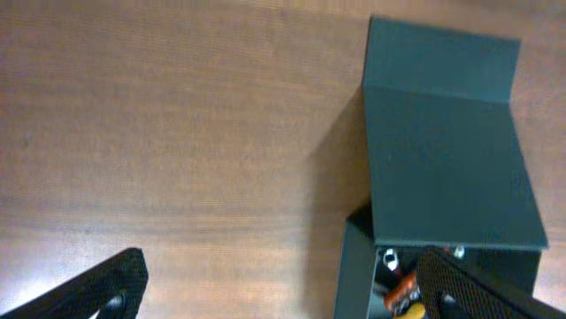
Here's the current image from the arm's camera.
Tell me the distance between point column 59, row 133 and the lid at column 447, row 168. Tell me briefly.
Estimated: 428 millimeters.
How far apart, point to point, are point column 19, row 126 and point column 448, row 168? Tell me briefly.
I'd say 468 millimeters.
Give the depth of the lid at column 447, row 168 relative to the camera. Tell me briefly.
Depth: 325 millimeters.
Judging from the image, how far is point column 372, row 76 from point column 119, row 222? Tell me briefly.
~341 millimeters
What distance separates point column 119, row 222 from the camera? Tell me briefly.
Around 325 millimeters.
